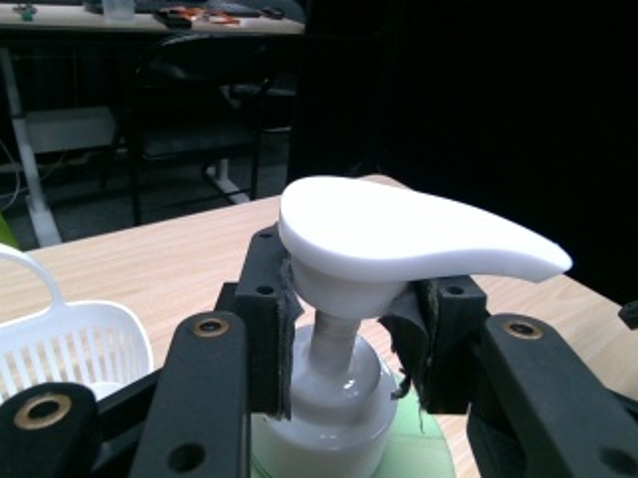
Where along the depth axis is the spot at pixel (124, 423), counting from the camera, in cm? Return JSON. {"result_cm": 6.5}
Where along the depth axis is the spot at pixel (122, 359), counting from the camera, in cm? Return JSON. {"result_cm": 27.3}
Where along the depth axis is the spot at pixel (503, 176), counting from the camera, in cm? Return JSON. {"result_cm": 129.1}
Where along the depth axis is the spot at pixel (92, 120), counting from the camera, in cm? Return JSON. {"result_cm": 150.8}
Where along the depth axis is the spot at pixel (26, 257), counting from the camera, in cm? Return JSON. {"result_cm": 23.2}
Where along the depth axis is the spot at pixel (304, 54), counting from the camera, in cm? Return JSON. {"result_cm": 128.2}
